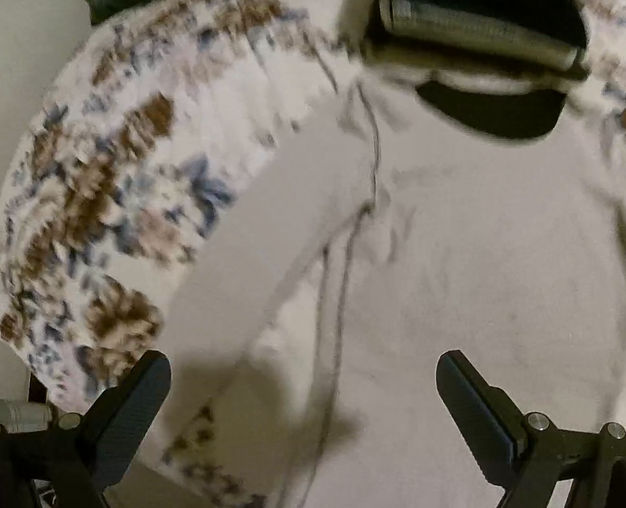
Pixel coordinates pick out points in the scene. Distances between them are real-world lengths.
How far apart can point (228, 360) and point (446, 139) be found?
325mm

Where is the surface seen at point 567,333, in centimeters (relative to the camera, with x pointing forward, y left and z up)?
(22.7, -23.8, -7.3)

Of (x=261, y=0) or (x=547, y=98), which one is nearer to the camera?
(x=547, y=98)

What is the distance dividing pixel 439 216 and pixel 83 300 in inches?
18.20

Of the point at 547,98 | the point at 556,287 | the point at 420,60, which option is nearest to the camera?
the point at 556,287

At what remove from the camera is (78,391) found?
0.342 meters

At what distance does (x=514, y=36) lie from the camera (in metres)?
0.251

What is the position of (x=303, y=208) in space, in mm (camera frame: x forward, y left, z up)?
(328, 10, 46)

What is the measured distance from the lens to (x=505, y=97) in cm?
31.3

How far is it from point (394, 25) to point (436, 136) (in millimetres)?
142

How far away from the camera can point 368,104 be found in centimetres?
35.4

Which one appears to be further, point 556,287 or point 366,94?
point 366,94

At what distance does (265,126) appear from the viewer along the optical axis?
0.376 m

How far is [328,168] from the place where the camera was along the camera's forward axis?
1.102 ft

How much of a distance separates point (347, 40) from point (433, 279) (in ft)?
1.199

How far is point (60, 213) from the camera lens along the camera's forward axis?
42.9 centimetres

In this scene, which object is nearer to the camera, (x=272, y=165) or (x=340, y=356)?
(x=340, y=356)

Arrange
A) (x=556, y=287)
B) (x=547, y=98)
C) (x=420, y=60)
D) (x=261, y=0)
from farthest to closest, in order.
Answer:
(x=261, y=0) > (x=420, y=60) > (x=547, y=98) > (x=556, y=287)

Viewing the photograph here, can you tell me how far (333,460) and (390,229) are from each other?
0.737ft

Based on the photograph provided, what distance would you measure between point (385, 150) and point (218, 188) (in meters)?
0.192

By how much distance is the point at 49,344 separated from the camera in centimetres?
37.8

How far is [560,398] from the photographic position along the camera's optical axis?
0.712 ft

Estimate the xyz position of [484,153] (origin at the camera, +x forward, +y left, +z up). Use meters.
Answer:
(0.302, -0.184, 0.108)
